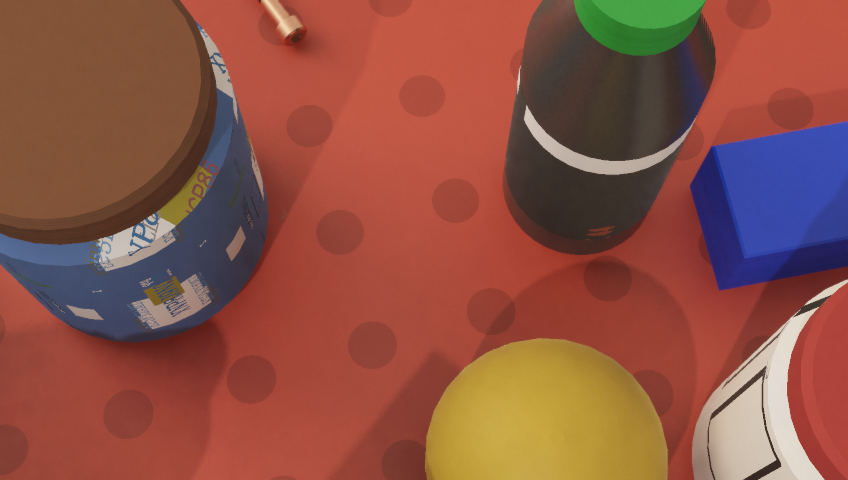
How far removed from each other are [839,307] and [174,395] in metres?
0.203

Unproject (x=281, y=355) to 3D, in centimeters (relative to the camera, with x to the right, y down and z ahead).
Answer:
(-4.4, 3.6, 39.2)

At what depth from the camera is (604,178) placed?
340 millimetres

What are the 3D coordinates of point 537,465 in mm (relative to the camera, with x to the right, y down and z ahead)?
(28, 56, 316)

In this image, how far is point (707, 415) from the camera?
1.195 ft

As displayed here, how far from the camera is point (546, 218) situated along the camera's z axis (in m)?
0.381

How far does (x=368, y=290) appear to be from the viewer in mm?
399

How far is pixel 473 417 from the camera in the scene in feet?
1.074

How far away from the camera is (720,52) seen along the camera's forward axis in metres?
0.426

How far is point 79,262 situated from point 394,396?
11.5 cm

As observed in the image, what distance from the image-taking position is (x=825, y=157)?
377 mm

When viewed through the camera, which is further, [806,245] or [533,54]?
[806,245]

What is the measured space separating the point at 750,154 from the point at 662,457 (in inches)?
3.92

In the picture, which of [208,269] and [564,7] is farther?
[208,269]

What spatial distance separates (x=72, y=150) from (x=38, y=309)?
11.1 cm

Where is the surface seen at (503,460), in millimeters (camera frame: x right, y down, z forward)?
(20, 56, 319)

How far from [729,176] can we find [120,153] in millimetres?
179

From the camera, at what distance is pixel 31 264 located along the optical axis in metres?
0.316

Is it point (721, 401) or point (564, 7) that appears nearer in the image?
point (564, 7)

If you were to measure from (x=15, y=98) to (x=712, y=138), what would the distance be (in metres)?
0.223

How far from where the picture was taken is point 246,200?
0.359 m
